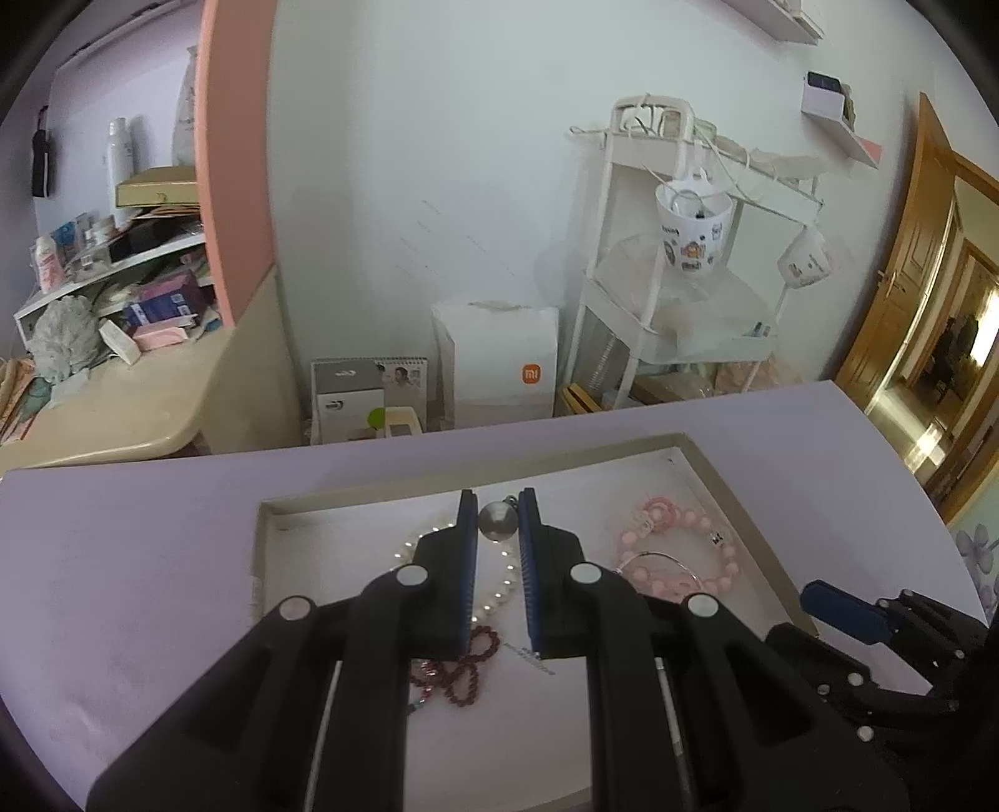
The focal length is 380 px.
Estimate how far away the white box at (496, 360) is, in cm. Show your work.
Actual span ≈ 24.2 cm
Edges: (438, 365), (557, 356)
Apparent span = sqrt((557 - 438)^2 + (365 - 356)^2) = 119 px
Depth = focal length * actual span / apparent span = 380 * 24.2 / 119 = 77.3 cm
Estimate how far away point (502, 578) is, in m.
0.199
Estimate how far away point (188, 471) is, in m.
0.218
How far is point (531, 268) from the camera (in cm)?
73.4
